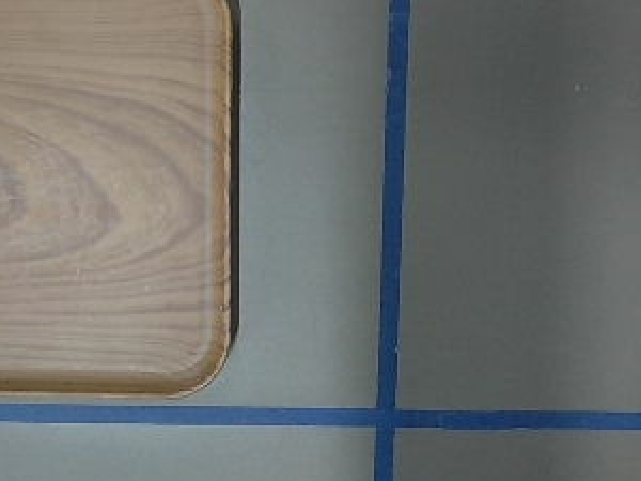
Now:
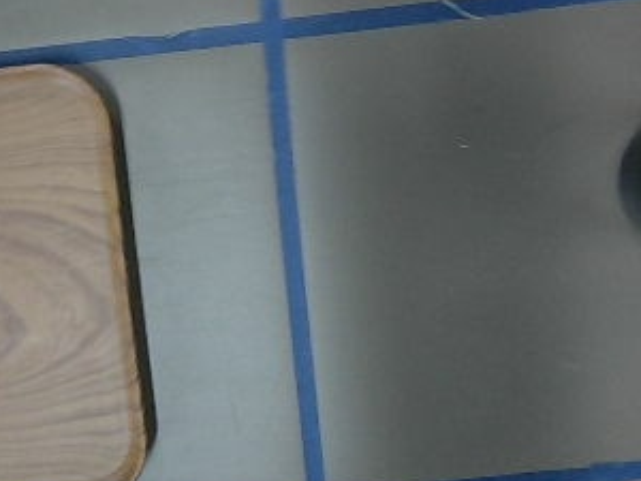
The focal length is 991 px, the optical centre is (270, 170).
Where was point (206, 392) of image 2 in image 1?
[288, 299]
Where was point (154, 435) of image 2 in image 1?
[235, 334]
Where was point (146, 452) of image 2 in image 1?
[227, 350]
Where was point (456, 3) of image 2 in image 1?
out of view
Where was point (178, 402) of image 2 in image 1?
[259, 306]
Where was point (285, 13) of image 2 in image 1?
out of view
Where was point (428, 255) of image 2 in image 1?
[525, 189]
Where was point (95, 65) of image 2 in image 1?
out of view
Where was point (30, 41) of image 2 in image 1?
out of view
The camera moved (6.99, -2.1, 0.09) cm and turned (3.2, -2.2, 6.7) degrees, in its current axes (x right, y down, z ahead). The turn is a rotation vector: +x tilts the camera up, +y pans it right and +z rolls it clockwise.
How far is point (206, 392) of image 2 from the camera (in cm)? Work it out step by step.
In image 1: (288, 299)
Lens distortion: small
Corrected for the turn = (288, 299) rotated by (-3.2, 2.2, -6.7) degrees = (345, 351)
Parallax in x = 345 - 206 = 139 px
Pixels from centre = 345 - 270 = 75 px
Depth = (focal length * move right - pixels from centre * move ahead) / parallax = (991 * 6.99 - 75 * 0.09) / 139 = (6927.09 - 6.75) / 139 = 6920.34 / 139 = 49.8 cm
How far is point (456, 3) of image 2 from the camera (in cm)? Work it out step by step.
In image 1: out of view, so can't triangulate
Estimated depth: about 47.4 cm
